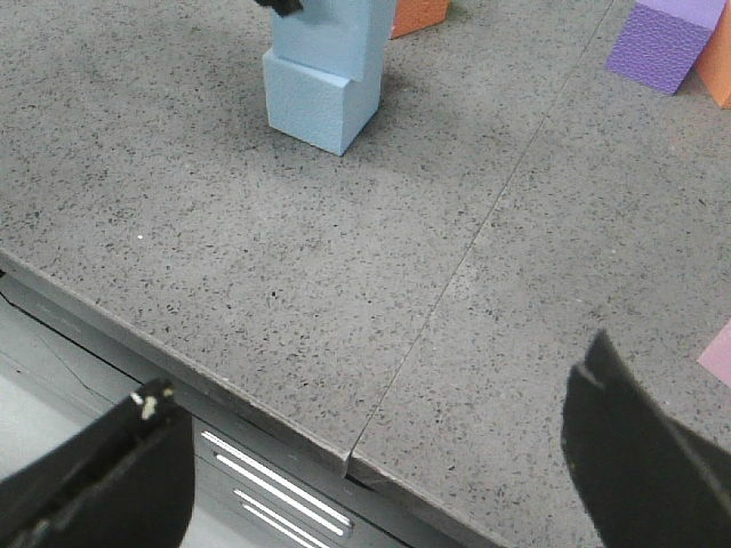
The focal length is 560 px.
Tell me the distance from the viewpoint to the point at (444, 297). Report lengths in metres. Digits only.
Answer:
0.337
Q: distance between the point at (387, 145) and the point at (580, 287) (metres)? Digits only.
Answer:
0.164
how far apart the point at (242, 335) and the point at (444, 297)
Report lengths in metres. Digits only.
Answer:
0.120
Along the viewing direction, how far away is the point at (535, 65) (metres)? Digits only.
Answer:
0.469
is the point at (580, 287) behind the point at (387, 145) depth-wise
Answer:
no
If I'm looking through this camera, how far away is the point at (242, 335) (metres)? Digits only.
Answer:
0.314
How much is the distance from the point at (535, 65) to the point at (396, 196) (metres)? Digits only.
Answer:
0.191
